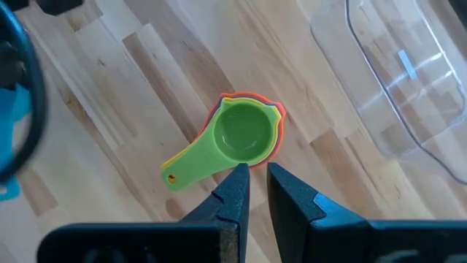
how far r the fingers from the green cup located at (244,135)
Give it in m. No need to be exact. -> I'd put it at 0.16 metres.
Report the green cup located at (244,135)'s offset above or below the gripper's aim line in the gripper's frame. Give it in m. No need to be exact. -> It's 0.04 metres down.
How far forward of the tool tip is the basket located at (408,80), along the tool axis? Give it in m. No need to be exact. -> I'd say 0.24 metres.
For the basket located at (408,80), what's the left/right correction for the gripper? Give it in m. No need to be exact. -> About 0.23 metres to the right, I think.
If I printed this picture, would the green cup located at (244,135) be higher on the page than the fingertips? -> Yes.
